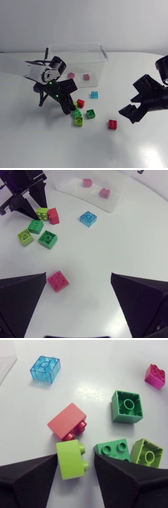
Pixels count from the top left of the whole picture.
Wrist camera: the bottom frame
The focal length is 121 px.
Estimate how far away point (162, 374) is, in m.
0.149
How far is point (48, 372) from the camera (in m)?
0.140
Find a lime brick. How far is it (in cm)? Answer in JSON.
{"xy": [71, 460], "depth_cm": 9.5}
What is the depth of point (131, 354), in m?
0.187
